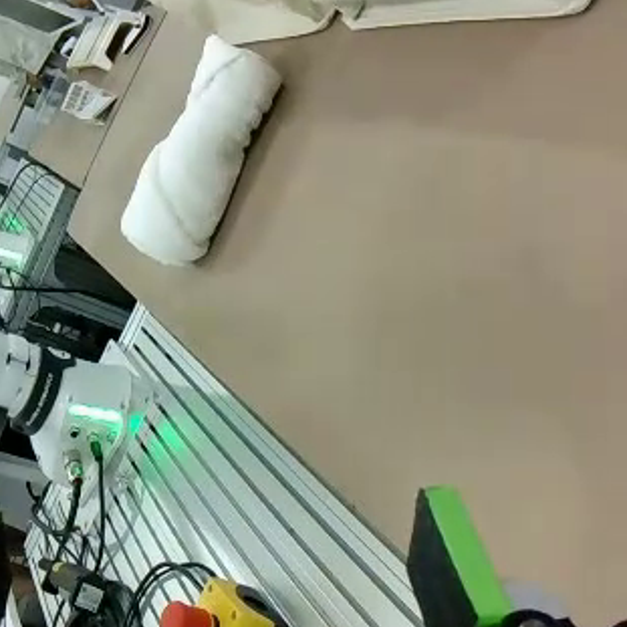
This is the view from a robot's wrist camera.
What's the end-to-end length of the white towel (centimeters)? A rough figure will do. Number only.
21
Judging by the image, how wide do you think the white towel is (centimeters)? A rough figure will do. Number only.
7
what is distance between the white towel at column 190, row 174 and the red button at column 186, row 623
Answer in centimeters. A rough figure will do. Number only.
39
